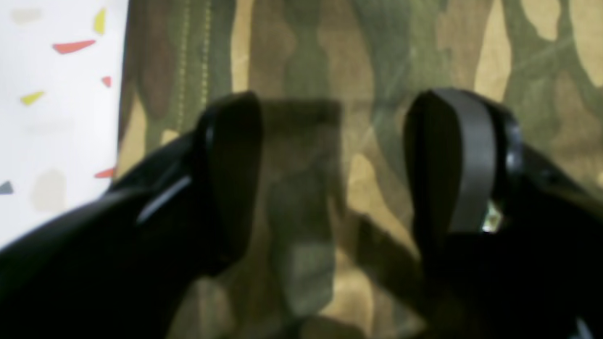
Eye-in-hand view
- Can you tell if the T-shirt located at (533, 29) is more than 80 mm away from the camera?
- yes
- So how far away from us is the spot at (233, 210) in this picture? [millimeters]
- 96 mm, roughly.
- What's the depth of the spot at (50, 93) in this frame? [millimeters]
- The spot at (50, 93) sits about 139 mm away.
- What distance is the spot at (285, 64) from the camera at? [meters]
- 0.128 m from the camera.
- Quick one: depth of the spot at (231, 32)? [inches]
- 5.3 in from the camera.
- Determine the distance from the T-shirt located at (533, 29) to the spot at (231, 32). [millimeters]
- Roughly 102 mm in a straight line.
